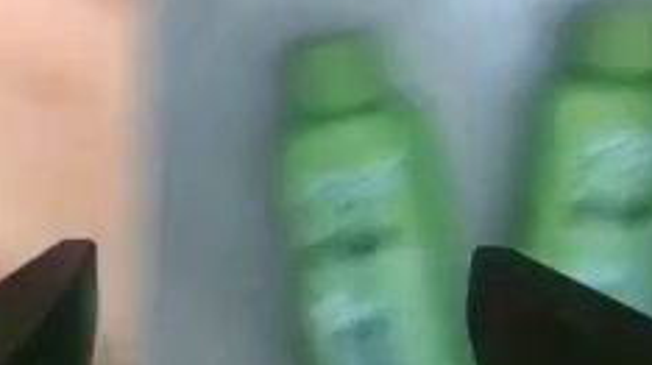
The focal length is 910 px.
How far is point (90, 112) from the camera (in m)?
0.215
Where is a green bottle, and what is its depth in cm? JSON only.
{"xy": [360, 179], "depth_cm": 19.4}
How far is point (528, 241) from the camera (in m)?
0.208
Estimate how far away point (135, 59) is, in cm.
21.4
